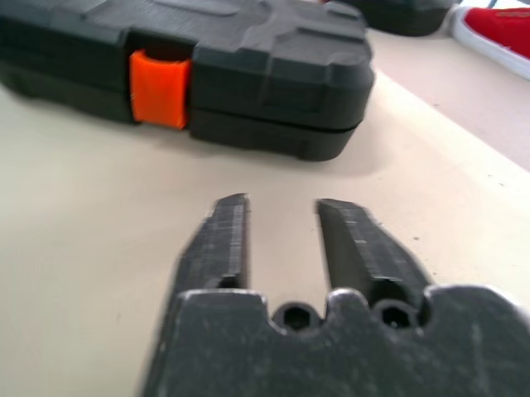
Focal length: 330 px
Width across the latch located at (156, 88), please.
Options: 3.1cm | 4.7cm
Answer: 3.1cm
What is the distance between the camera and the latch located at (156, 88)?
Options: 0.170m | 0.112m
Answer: 0.170m
